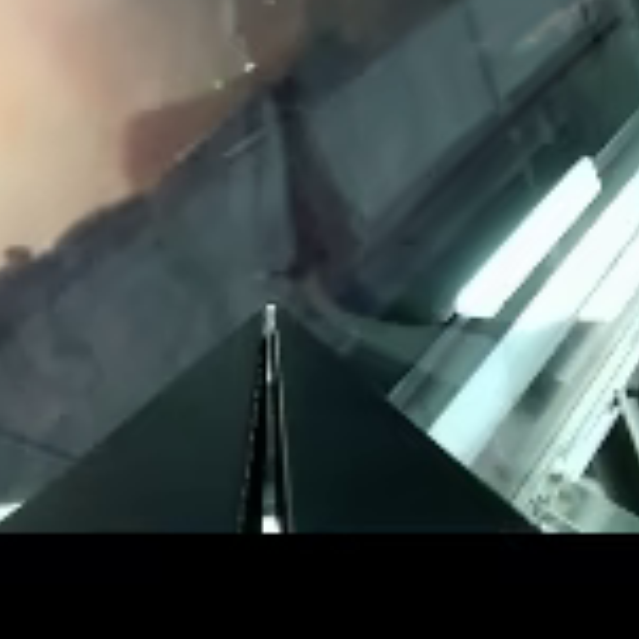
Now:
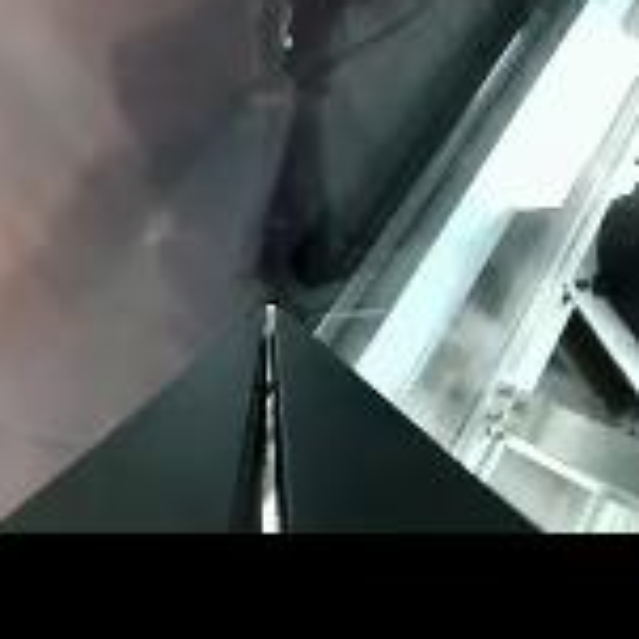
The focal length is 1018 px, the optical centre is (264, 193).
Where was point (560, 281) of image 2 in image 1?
[612, 386]
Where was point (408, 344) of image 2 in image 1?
[477, 416]
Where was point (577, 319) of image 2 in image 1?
[621, 425]
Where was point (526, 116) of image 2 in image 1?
[604, 226]
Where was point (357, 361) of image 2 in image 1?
[430, 425]
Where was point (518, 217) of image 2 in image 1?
[581, 319]
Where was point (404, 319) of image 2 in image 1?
[477, 391]
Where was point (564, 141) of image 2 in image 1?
[630, 257]
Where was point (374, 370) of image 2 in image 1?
[446, 433]
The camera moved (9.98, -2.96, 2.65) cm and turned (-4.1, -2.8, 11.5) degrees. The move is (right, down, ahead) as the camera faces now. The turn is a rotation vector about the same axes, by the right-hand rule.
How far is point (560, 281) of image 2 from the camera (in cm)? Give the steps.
In image 1: (612, 386)
Lens distortion: small
With the camera's turn undone = (612, 386) rotated by (4.1, 2.8, -11.5) degrees = (690, 236)
Shift in x = 690 − 560 = 130 px
Pixels from centre = 690 − 264 = 426 px
Depth = (focal length × move right − pixels from centre × move ahead) ÷ shift = (1018 × 9.98 − 426 × 2.65) ÷ 130 = (10159.64 − 1128.9) ÷ 130 = 9030.74 ÷ 130 = 69.5 cm
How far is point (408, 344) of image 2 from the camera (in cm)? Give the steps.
In image 1: (477, 416)
Lens distortion: small
With the camera's turn undone = (477, 416) rotated by (4.1, 2.8, -11.5) degrees = (560, 292)
Shift in x = 560 − 408 = 152 px
Pixels from centre = 560 − 264 = 296 px
Depth = (focal length × move right − pixels from centre × move ahead) ÷ shift = (1018 × 9.98 − 296 × 2.65) ÷ 152 = (10159.64 − 784.4) ÷ 152 = 9375.24 ÷ 152 = 61.7 cm
